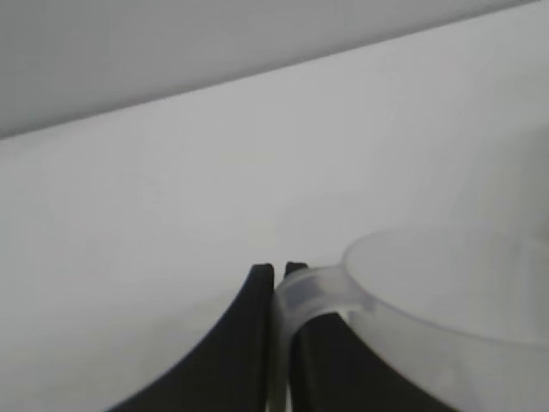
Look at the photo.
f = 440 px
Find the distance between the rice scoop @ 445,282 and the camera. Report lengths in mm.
224 mm

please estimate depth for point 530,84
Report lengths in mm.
347 mm

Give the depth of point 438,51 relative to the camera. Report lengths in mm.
398 mm

